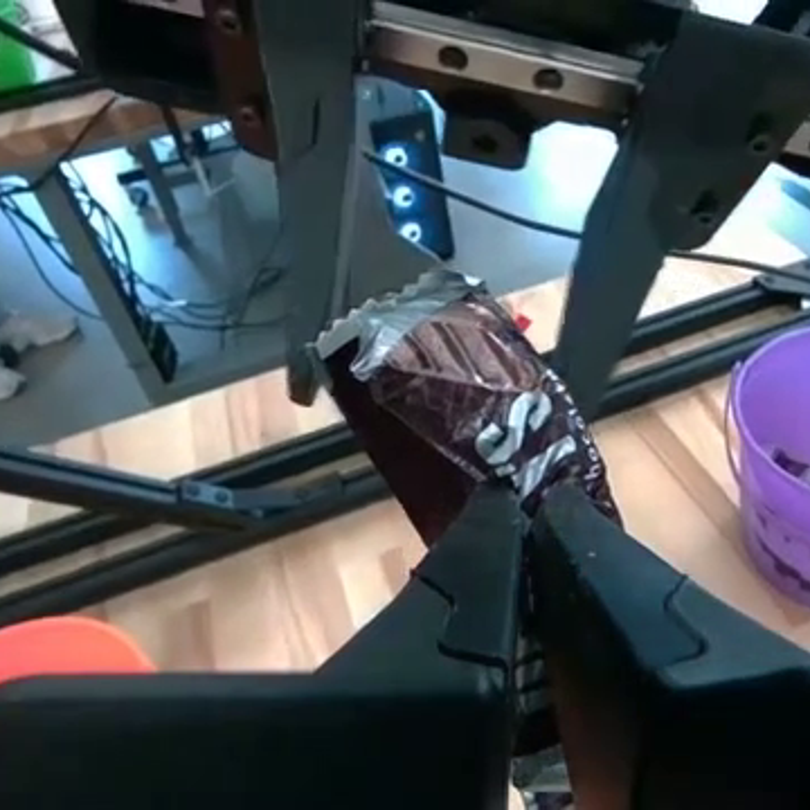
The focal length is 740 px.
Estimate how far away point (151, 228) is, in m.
2.40
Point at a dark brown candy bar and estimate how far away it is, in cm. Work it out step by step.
Pixel: (446, 390)
Edges: (384, 474), (555, 374)
Span in pixels = √((555 − 384)² + (474 − 374)²) = 198 px
Real span ≈ 3.0 cm
Distance from the camera = focal length × real span ÷ span in pixels = 740 × 3.0 ÷ 198 = 11.2 cm
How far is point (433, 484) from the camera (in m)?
0.11
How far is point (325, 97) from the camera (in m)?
0.12
